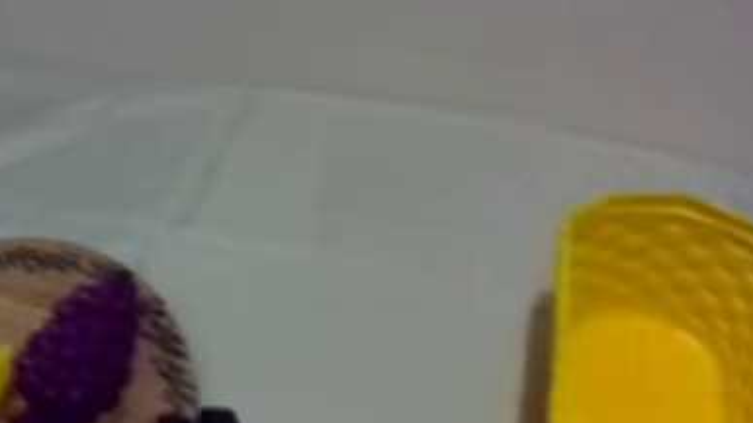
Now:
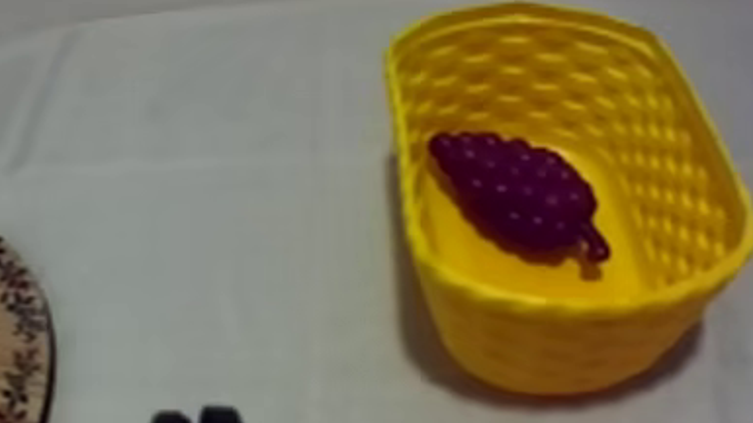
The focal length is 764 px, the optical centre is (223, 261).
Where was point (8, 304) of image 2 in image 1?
[160, 370]
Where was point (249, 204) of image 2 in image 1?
[400, 323]
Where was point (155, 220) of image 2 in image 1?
[311, 318]
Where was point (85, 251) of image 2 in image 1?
[239, 332]
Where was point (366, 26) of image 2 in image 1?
[537, 161]
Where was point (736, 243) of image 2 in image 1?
out of view
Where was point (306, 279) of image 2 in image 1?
[439, 410]
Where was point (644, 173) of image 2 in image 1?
out of view
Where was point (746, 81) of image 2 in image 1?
out of view
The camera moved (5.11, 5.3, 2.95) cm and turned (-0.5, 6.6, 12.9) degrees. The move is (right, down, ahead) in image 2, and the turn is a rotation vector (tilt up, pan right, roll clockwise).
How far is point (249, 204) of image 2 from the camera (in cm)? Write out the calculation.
Same point in image 1: (400, 323)
Lens distortion: small
Corrected for the turn = (400, 323) rotated by (0.5, -6.6, -12.9) degrees = (318, 285)
Disparity in y = 285 - 204 = 81 px
Pixels from centre = 285 - 261 = 24 px
Depth = (focal length · move down - pixels from centre · move ahead) / disparity = (764 · 5.3 - 24 · 2.95) / 81 = (4049.2 - 70.8) / 81 = 3978.4 / 81 = 49.1 cm
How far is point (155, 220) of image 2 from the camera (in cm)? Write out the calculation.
Same point in image 1: (311, 318)
Lens distortion: small
Corrected for the turn = (311, 318) rotated by (0.5, -6.6, -12.9) degrees = (233, 300)
Disparity in y = 300 - 220 = 80 px
Pixels from centre = 300 - 261 = 39 px
Depth = (focal length · move down - pixels from centre · move ahead) / disparity = (764 · 5.3 - 39 · 2.95) / 80 = (4049.2 - 115.05) / 80 = 3934.15 / 80 = 49.2 cm
